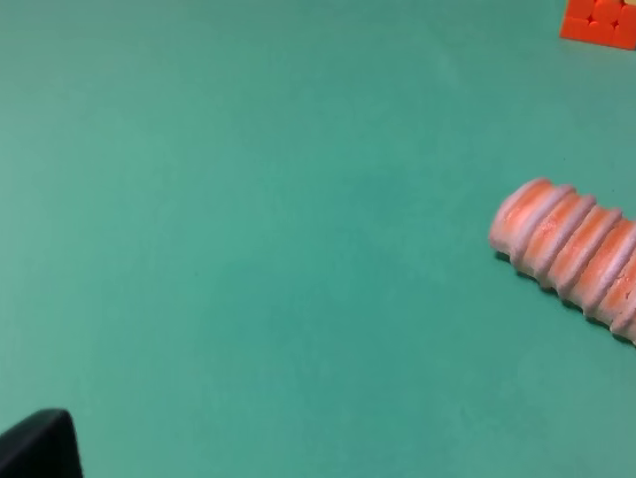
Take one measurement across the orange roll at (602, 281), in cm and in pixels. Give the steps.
Actual size ≈ 5.6 cm
Opposite edges: (586, 315), (632, 221)
Apparent size = √((632 - 586)² + (315 - 221)²) = 105 px
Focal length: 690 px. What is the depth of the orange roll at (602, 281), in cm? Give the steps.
Depth = focal length · actual size / apparent size = 690 · 5.6 / 105 = 36.8 cm
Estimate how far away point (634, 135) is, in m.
0.469
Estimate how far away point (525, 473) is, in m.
0.347
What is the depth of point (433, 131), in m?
0.473
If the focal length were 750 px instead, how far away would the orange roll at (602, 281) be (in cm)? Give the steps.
Depth = focal length · actual size / apparent size = 750 · 5.6 / 105 = 40.0 cm
